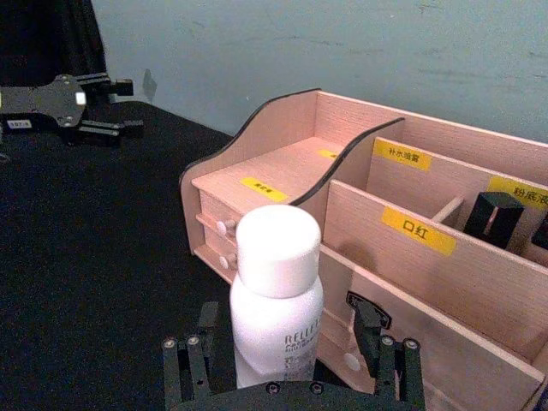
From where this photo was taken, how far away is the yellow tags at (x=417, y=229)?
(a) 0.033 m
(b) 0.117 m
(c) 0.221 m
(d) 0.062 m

(c) 0.221 m

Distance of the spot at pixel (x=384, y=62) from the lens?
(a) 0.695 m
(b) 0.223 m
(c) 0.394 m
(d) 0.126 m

(c) 0.394 m

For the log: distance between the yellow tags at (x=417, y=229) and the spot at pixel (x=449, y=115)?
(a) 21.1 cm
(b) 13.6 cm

(a) 21.1 cm

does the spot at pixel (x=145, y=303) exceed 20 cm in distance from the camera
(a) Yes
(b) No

(a) Yes

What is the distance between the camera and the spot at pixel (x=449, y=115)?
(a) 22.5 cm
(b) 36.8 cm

(b) 36.8 cm

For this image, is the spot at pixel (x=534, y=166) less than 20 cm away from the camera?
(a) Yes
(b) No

(b) No

